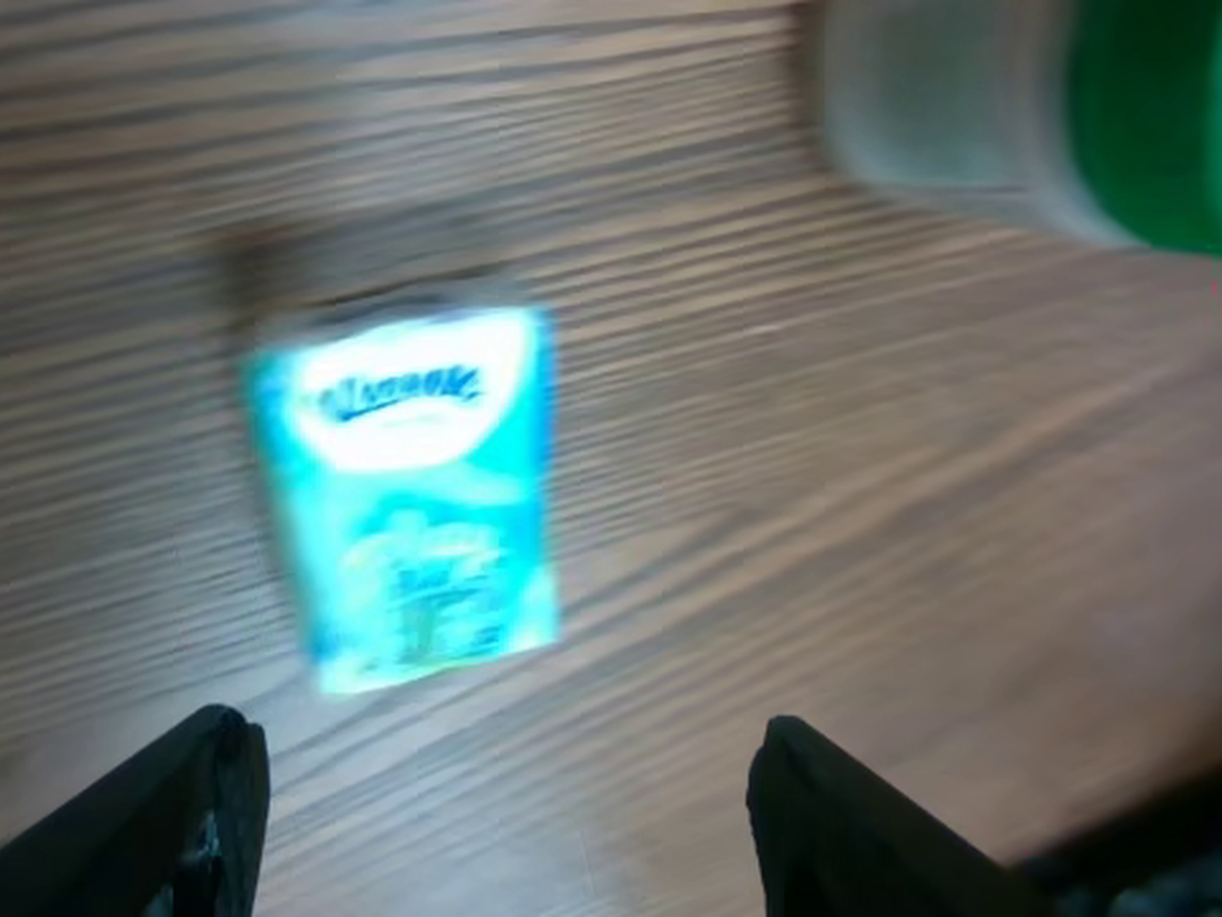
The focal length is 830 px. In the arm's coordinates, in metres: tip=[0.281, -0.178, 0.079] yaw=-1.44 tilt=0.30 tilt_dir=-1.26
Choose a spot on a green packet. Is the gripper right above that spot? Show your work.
Green packet: pixel (400, 396)
Spot straight below the gripper: (395, 518)
Offset right in the image: about 0.001 m
Offset up in the image: about 0.023 m
Image right, in the arm's axes = (cos(yaw), sin(yaw)) = (cos(-1.44), sin(-1.44)) = (0.130, -0.991)
Image up, in the arm's axes = (-sin(yaw), cos(yaw)) = (0.991, 0.130)
Move = offset right * image right + offset up * image up = 0.001 * (0.130, -0.991) + 0.023 * (0.991, 0.130) = (0.023, 0.002) m
Goal = tip + move = (0.281, -0.178) + (0.023, 0.002) = (0.304, -0.176) m
Distance to move = sqrt(0.023^2 + 0.002^2) = 0.023 m
Lined up (within 0.02 m)? 0.023 >= 0.02, so no
